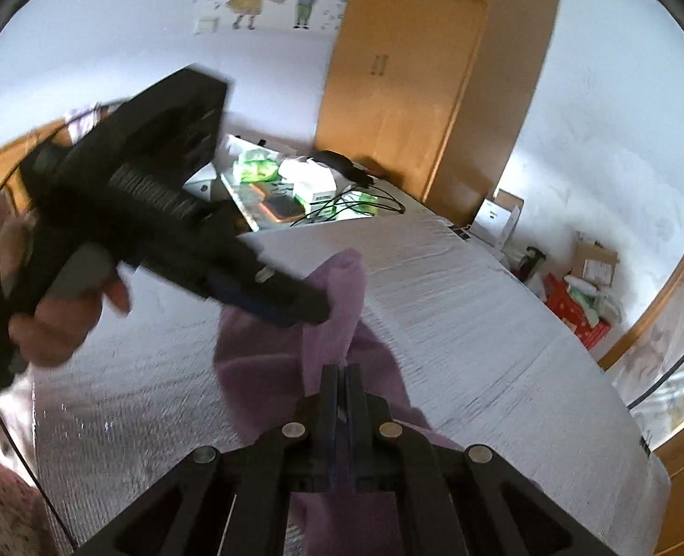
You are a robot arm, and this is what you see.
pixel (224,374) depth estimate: 8.8 in
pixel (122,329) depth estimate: 9.3 in
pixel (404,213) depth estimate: 34.4 in
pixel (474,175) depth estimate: 42.2 in
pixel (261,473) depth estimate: 2.2 in
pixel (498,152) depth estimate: 41.7 in
